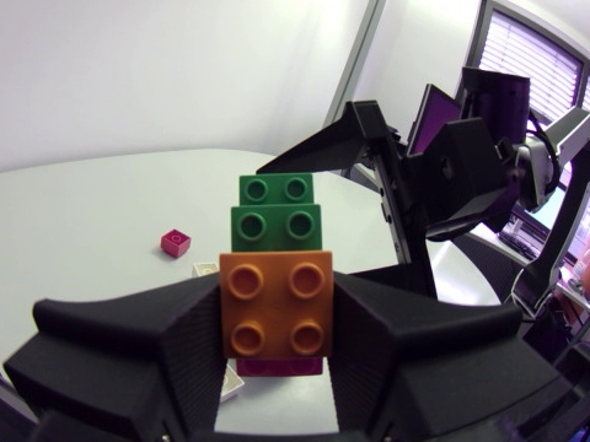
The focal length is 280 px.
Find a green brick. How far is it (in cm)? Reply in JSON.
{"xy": [277, 227], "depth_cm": 9.6}
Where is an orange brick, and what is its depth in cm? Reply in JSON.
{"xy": [277, 283], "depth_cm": 8.2}
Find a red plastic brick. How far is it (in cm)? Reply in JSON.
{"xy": [175, 241], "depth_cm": 37.2}
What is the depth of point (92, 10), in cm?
36.9
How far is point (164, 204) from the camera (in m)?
0.480
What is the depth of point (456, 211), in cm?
12.8
